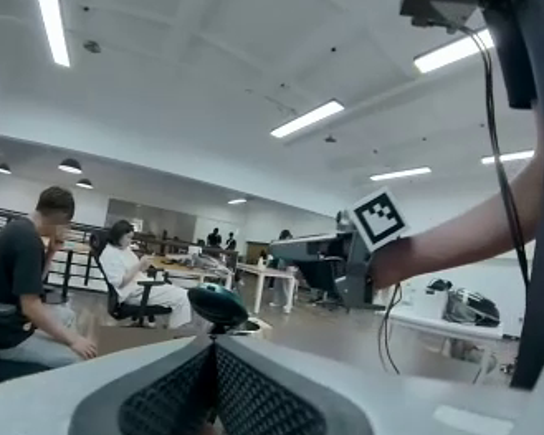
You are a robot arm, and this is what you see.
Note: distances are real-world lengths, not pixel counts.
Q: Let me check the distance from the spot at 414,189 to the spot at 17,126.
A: About 7.77 m.
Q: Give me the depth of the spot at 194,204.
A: About 5.69 m.
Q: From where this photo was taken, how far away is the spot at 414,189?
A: About 5.67 m.
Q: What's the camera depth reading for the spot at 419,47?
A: About 2.59 m.
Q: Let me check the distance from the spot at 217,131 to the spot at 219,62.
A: About 1.36 m.
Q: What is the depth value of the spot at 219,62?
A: About 3.27 m.
